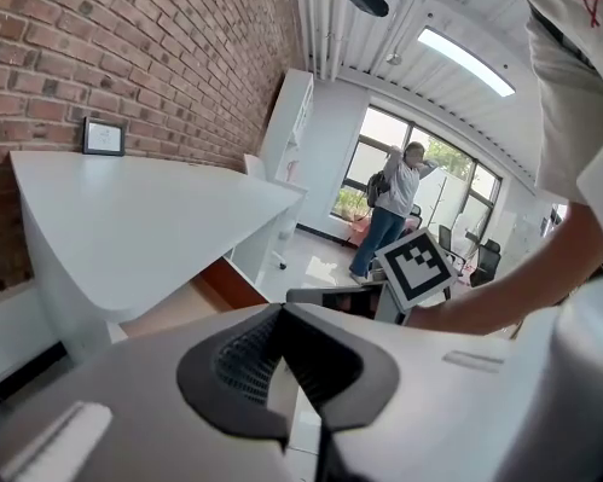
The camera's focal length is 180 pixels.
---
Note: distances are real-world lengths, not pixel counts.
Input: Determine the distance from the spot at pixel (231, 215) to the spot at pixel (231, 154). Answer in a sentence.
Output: A straight line from the spot at pixel (231, 215) to the spot at pixel (231, 154) would be 1.21 meters long.
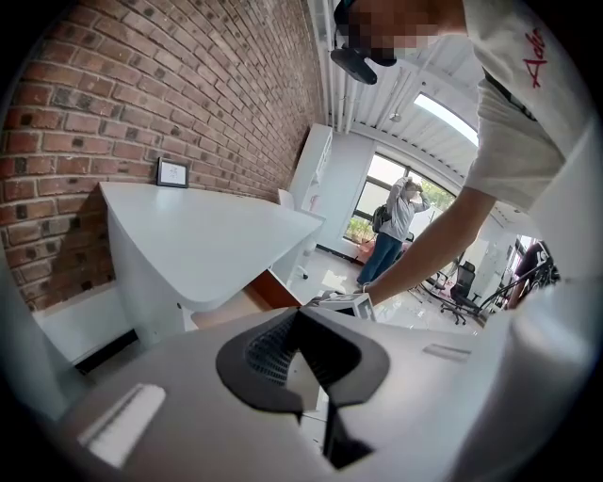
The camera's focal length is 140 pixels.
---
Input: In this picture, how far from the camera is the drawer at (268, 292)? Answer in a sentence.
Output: The drawer at (268, 292) lies at roughly 0.47 meters from the camera.
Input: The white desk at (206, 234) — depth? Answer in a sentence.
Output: The range from the camera to the white desk at (206, 234) is 0.22 meters.
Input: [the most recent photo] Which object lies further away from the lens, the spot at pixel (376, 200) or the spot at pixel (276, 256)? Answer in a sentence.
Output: For the spot at pixel (376, 200) versus the spot at pixel (276, 256), the deeper object is the spot at pixel (376, 200).
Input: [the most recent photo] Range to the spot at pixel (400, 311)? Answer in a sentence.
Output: The depth at the spot at pixel (400, 311) is 1.91 meters.
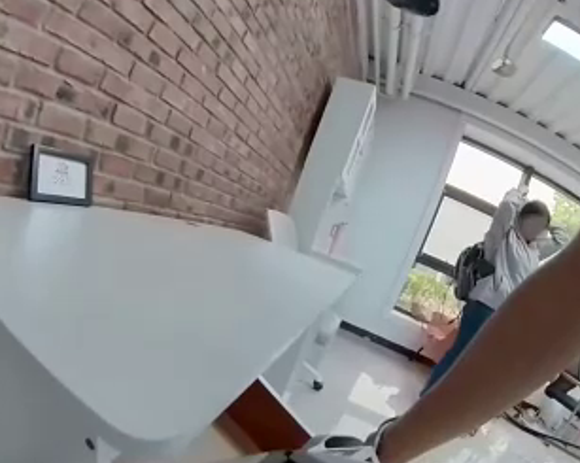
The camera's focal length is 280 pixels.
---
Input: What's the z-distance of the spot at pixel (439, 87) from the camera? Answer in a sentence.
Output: In this image, the depth of the spot at pixel (439, 87) is roughly 2.95 meters.
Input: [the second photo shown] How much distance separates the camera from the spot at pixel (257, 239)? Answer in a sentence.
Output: The spot at pixel (257, 239) appears at a camera distance of 0.29 meters.
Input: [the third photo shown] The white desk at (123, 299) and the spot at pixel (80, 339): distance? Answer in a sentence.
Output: The white desk at (123, 299) and the spot at pixel (80, 339) sit about 0.08 meters from each other.
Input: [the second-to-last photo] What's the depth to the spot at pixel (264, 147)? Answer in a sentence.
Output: As far as I can tell, the spot at pixel (264, 147) is 1.02 meters from the camera.
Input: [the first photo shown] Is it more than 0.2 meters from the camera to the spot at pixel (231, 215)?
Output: Yes
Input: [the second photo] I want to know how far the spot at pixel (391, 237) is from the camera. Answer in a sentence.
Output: Looking through the camera, the spot at pixel (391, 237) is about 1.74 meters away.
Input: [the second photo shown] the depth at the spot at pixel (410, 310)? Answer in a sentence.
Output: The image puts the spot at pixel (410, 310) at a depth of 1.98 meters.
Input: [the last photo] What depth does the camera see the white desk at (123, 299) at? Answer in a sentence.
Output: The camera sees the white desk at (123, 299) at a depth of 0.21 meters.
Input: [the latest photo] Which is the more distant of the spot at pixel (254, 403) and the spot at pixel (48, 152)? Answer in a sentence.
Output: Depth comparison of the spot at pixel (254, 403) and the spot at pixel (48, 152): the farther is the spot at pixel (48, 152).
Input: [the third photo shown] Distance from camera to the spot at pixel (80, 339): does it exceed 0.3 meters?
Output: No
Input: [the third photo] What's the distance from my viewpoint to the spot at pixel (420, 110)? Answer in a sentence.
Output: The z-distance from the camera to the spot at pixel (420, 110) is 3.07 meters.
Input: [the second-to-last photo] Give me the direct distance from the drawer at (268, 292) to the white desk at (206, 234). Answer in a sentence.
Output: Measured in 3D, the distance from the drawer at (268, 292) to the white desk at (206, 234) is 0.33 meters.
